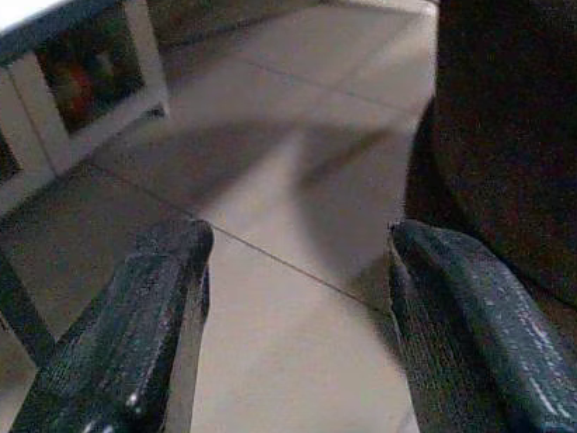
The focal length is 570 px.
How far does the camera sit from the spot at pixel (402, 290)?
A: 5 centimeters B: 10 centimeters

B

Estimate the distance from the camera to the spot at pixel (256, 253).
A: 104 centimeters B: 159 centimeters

A

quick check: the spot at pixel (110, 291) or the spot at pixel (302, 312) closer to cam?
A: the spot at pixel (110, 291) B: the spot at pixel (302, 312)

A

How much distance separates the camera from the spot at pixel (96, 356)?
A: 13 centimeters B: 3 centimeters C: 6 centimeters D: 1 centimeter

C

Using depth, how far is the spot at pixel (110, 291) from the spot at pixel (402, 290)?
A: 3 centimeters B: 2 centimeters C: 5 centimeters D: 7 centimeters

C

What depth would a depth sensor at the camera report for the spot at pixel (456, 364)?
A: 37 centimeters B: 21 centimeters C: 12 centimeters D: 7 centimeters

D

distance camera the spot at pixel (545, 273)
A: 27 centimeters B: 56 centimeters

B

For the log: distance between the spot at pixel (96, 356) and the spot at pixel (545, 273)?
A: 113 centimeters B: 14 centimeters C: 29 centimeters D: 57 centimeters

D

